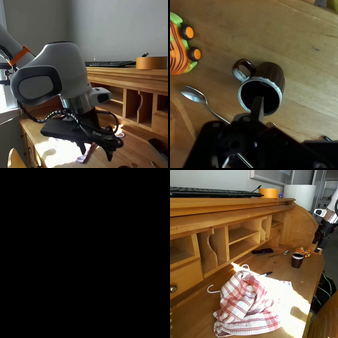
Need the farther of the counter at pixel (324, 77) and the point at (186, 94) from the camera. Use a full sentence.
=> Between the counter at pixel (324, 77) and the point at (186, 94), the object deeper in the scene is the point at (186, 94).
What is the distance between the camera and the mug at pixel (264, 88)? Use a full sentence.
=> Measured from the camera, the mug at pixel (264, 88) is 314 millimeters away.
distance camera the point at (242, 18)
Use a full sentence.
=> The distance from the camera to the point at (242, 18) is 317 millimeters.
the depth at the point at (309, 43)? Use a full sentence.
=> The distance from the camera to the point at (309, 43) is 301 millimeters.
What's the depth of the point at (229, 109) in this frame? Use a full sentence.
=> The camera sees the point at (229, 109) at a depth of 442 millimeters.
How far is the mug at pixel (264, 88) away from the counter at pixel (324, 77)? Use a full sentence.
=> The distance from the mug at pixel (264, 88) to the counter at pixel (324, 77) is 122 millimeters.
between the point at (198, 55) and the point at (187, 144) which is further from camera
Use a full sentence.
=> Given the point at (198, 55) and the point at (187, 144), the farther one from the lens is the point at (187, 144).
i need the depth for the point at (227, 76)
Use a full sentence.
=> Measured from the camera, the point at (227, 76) is 394 millimeters away.
